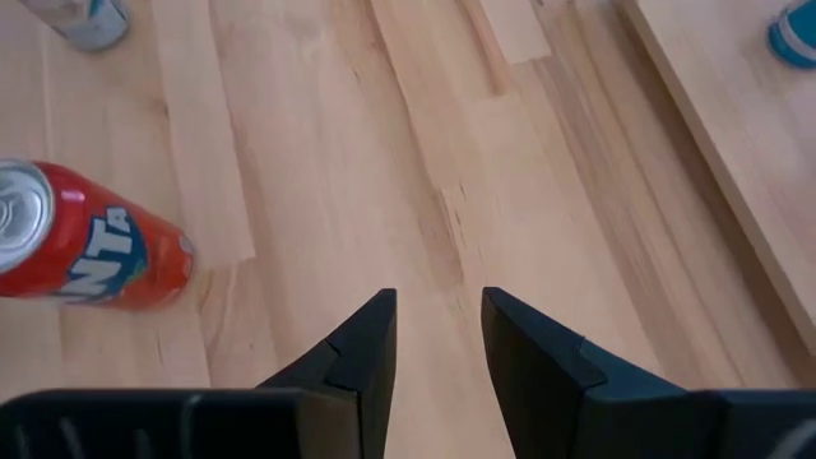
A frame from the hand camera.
[request] After giving the photo a quarter turn to the right, is the gripper below or above the silver lid?
[reply] below
[request] If the red can at (92, 253) were slid straight up to the top edge of the photo, would it still be in the right half?
[reply] no
[request] Is a right pan the correct fix for the silver lid being off-centre?
[reply] no
[request] If a torch held at the camera lights two identical objects, which ends up lit more strongly, the white can at (89, 21) or the silver lid?
[reply] the silver lid
[request] Suppose the red can at (92, 253) and the white can at (89, 21) traded spots. Would the red can at (92, 253) then be farther from the camera than the white can at (89, 21)?
[reply] yes
